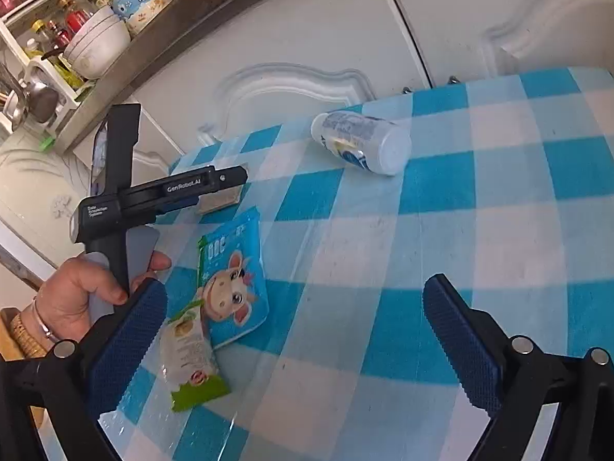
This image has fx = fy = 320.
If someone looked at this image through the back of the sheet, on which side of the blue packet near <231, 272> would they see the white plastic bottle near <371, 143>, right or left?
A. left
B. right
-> A
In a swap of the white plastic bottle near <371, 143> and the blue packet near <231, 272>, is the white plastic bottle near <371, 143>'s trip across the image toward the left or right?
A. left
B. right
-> A
